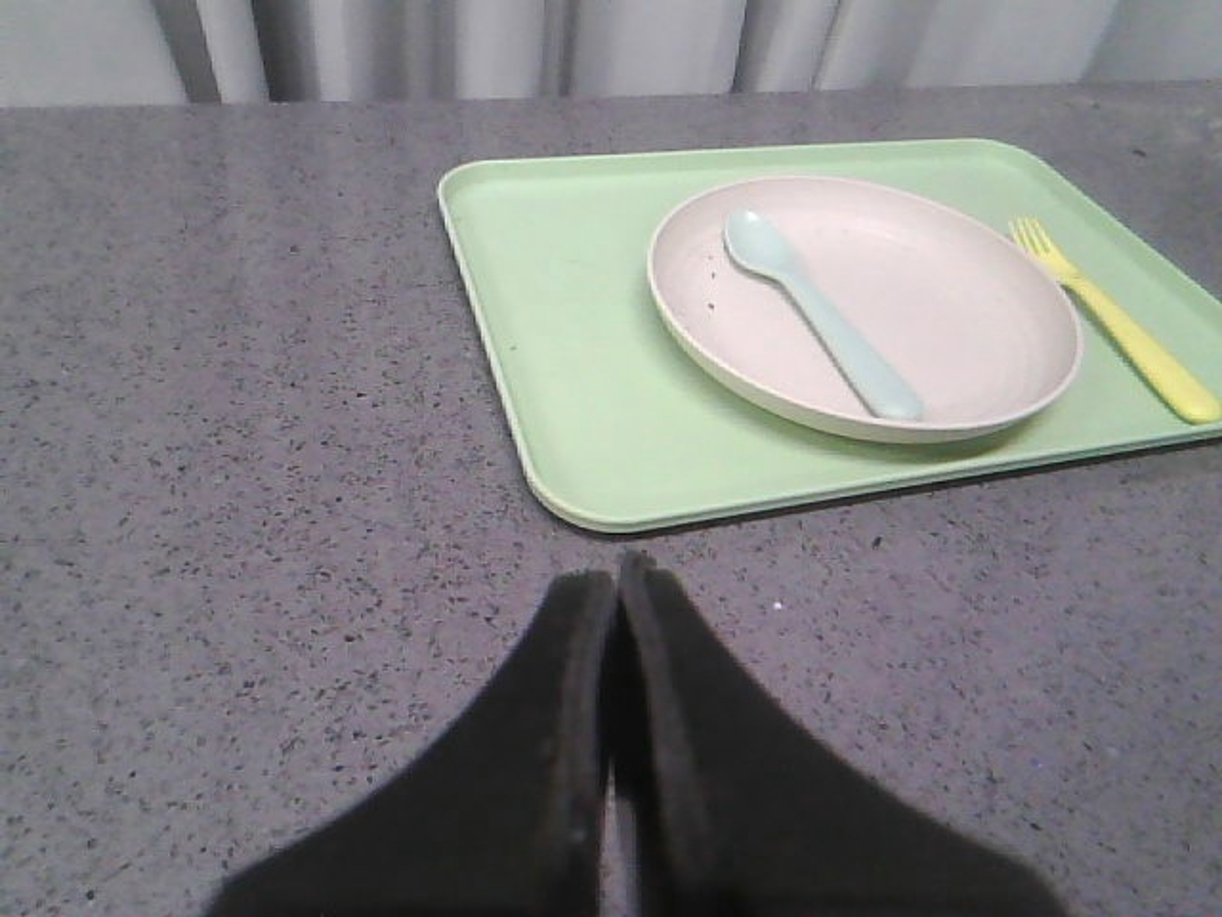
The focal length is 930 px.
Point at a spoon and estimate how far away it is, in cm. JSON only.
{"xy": [757, 247], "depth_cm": 47.7}
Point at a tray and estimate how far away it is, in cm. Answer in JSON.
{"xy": [634, 444], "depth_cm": 37.9}
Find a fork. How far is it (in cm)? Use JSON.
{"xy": [1169, 377], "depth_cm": 43.7}
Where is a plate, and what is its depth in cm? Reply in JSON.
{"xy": [982, 333], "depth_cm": 45.0}
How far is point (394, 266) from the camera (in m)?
0.456
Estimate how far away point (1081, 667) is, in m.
0.323
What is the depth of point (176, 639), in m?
0.295
